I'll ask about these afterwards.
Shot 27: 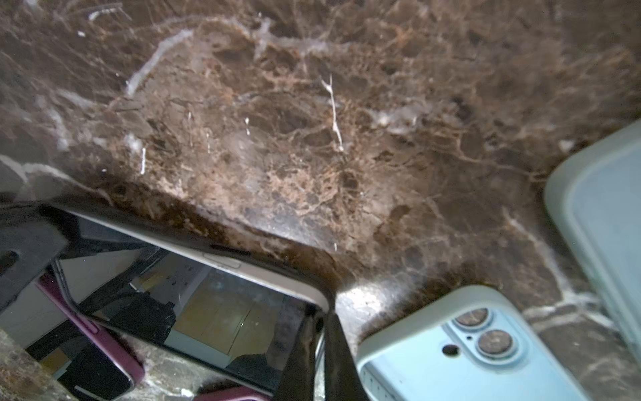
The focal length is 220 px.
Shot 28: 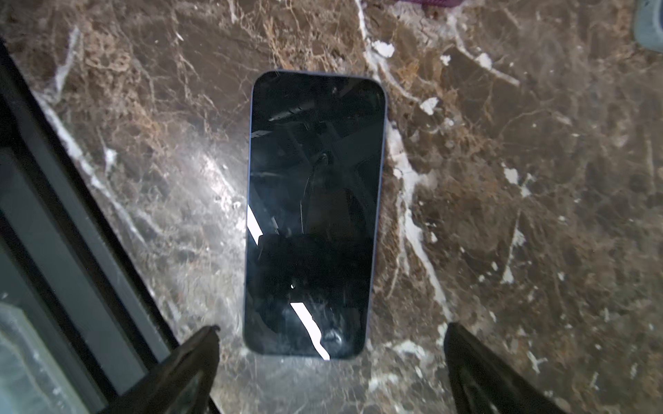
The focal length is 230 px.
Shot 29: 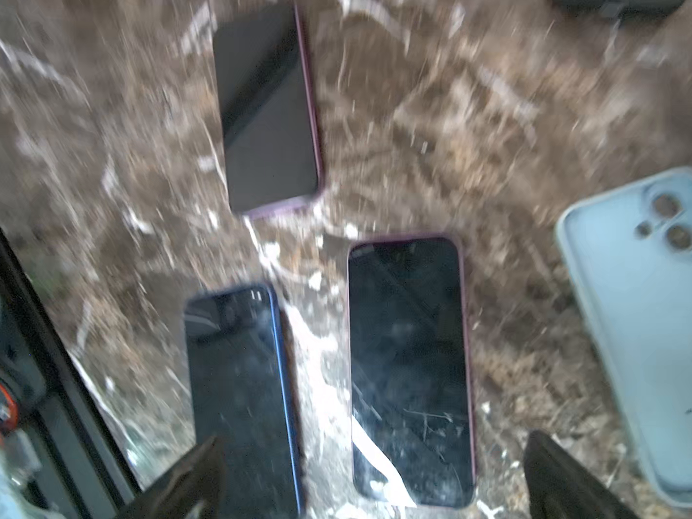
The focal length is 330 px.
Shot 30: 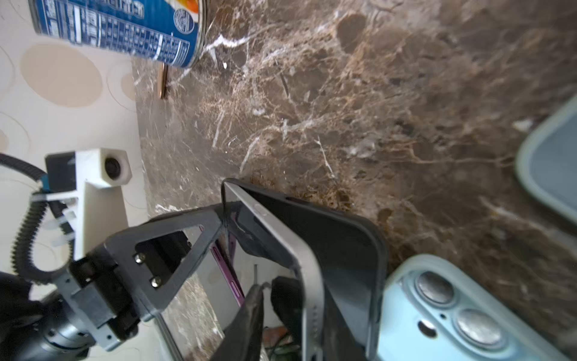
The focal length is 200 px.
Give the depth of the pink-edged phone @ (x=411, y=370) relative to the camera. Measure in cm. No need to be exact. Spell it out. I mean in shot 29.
nineteen centimetres
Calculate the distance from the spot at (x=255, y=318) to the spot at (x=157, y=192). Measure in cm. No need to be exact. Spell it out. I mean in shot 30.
forty centimetres
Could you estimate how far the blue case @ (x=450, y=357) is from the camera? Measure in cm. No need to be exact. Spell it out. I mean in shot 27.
ten centimetres
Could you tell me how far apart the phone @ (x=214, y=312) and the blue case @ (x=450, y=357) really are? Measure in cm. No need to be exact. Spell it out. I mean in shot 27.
twelve centimetres
